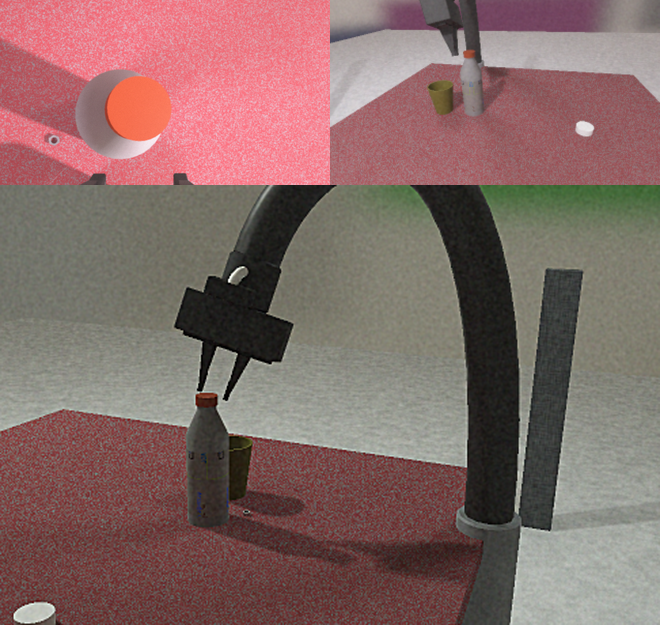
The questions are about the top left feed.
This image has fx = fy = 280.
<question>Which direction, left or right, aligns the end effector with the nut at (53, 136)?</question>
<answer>left</answer>
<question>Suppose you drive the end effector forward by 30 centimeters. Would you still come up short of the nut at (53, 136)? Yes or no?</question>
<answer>no</answer>
